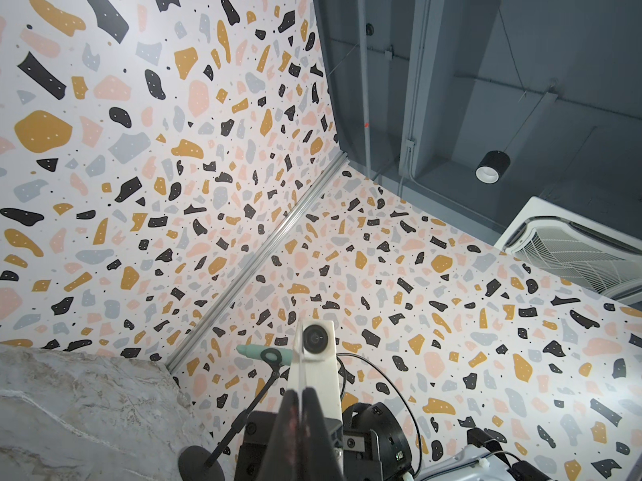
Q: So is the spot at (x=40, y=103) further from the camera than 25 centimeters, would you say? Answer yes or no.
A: Yes.
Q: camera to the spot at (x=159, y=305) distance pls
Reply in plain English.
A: Maybe 69.9 centimeters.
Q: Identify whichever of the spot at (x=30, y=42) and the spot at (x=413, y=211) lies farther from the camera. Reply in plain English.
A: The spot at (x=413, y=211).
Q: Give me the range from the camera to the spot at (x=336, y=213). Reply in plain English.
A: 98.6 centimeters.
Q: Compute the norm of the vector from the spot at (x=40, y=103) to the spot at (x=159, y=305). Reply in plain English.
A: Roughly 48.7 centimeters in a straight line.
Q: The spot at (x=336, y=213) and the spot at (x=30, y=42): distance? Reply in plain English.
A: Somewhere around 79.5 centimeters.
